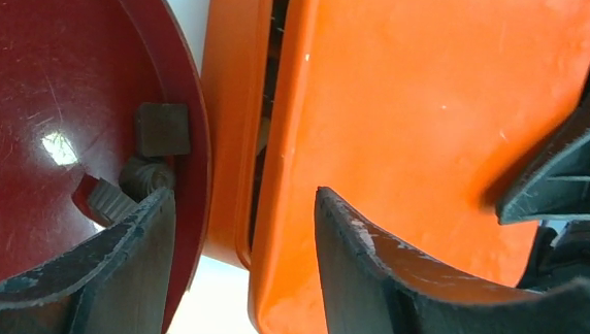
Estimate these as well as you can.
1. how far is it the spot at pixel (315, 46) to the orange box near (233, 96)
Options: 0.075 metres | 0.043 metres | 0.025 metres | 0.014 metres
0.075 metres
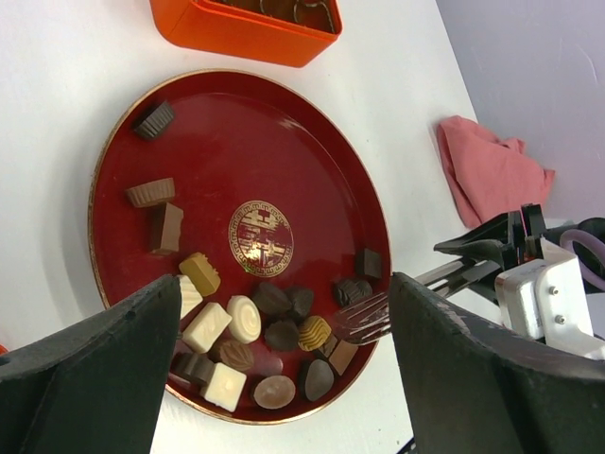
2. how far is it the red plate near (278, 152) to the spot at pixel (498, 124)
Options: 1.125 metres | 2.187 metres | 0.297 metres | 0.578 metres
0.578 metres
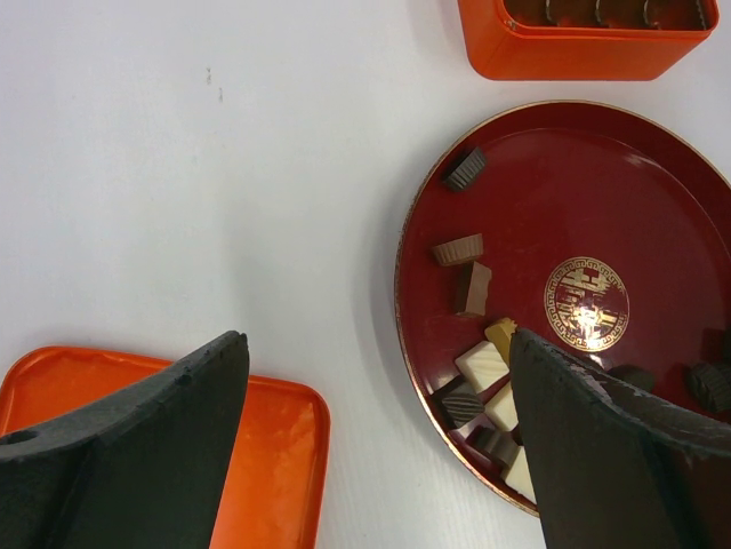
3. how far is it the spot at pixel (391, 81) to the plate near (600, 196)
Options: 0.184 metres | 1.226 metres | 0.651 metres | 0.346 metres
0.184 metres
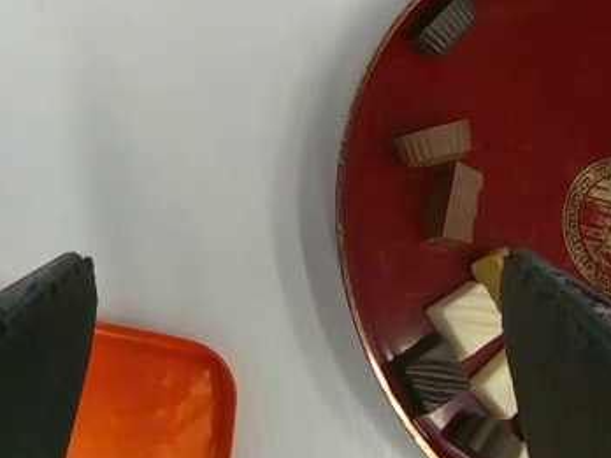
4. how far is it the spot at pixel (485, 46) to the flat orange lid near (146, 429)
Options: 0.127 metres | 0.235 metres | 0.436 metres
0.235 metres
